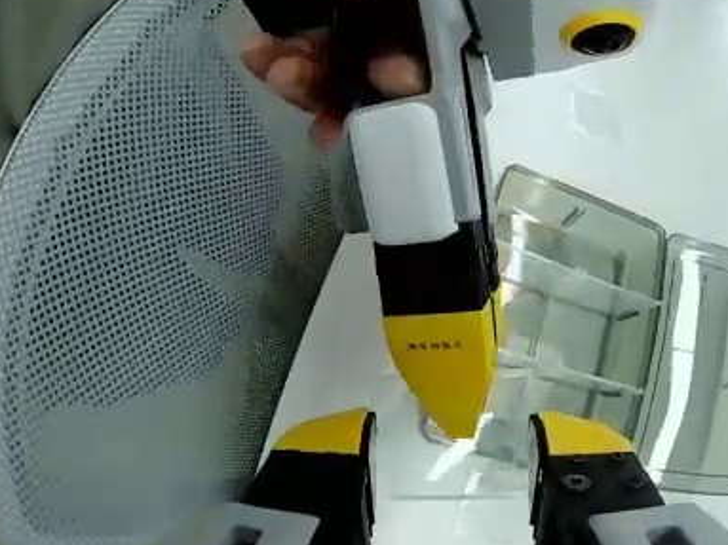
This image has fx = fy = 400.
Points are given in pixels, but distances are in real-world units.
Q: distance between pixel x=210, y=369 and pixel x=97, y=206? 0.116 meters
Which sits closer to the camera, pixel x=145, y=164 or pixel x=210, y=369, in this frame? Pixel x=145, y=164
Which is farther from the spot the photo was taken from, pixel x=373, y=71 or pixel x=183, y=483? Pixel x=183, y=483
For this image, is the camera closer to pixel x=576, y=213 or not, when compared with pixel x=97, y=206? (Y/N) N
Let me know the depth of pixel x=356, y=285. 0.253 meters
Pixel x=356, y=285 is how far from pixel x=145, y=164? 0.145 meters
